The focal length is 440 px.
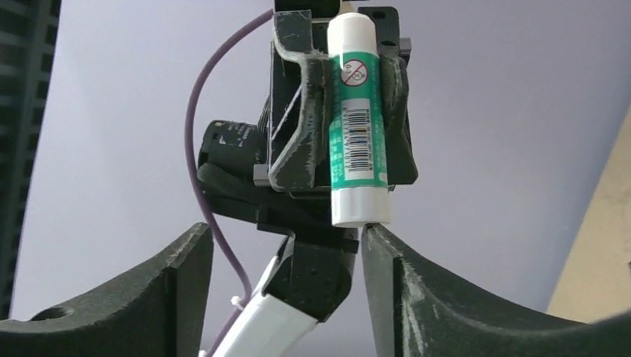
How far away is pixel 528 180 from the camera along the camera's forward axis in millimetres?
706

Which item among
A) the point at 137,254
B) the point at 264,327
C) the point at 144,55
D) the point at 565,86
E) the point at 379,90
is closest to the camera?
the point at 379,90

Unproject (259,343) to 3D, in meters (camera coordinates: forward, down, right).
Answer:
(0.386, 0.149, -0.051)

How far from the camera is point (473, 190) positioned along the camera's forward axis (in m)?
0.72

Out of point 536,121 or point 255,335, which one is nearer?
point 255,335

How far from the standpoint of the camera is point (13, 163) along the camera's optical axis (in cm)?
230.5

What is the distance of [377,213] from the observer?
139 mm

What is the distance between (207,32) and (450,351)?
0.71 m

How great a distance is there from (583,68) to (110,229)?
0.83 metres

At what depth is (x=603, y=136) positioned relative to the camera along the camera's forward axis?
68.3 cm

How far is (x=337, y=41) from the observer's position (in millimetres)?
155

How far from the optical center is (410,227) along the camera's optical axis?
0.74 meters

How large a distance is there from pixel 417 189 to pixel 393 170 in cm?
55.1

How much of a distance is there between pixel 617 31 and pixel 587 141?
0.537 ft

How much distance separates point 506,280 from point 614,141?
0.27 meters

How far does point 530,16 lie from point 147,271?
715mm

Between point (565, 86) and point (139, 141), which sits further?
point (139, 141)

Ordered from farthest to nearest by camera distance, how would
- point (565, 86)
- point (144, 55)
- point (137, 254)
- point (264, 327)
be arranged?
point (137, 254) > point (144, 55) > point (565, 86) > point (264, 327)

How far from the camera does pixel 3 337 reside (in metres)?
0.06

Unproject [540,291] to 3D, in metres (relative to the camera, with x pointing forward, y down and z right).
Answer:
(0.731, 0.187, 0.371)

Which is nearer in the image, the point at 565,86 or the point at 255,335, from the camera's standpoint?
the point at 255,335

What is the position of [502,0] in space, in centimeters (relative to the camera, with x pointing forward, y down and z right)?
(66.6, -26.7, 27.9)

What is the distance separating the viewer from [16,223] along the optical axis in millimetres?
2462
